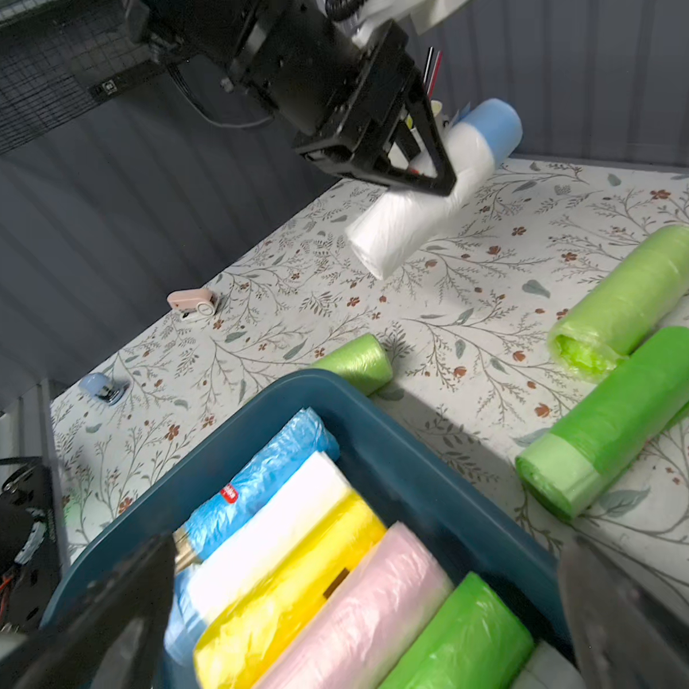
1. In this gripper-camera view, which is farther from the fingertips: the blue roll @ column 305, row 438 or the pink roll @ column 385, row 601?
blue roll
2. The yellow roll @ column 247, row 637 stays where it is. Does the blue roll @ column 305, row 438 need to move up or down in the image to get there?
down
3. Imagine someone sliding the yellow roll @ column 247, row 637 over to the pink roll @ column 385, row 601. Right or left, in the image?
right
